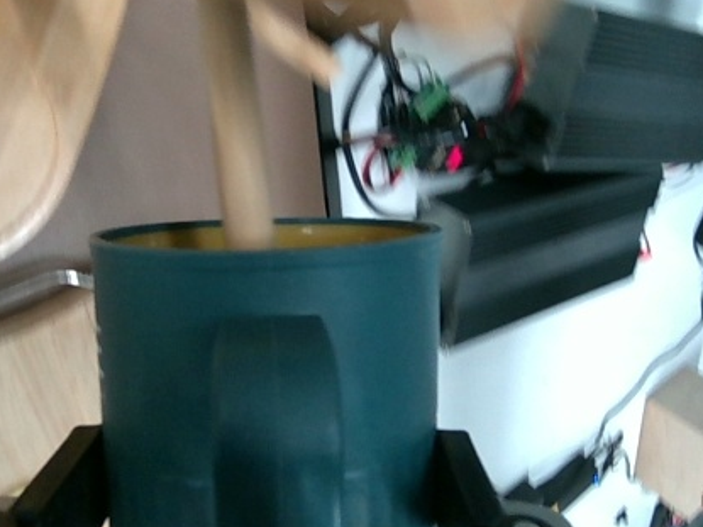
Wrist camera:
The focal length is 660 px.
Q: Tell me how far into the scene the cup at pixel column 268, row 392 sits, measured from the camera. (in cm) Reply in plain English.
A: It's about 9.7cm away.
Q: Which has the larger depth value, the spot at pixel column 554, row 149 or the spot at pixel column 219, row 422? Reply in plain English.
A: The more distant is the spot at pixel column 554, row 149.
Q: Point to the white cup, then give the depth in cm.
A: I can't see the white cup here.
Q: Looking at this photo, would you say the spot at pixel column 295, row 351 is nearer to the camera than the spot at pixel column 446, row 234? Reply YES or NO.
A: YES
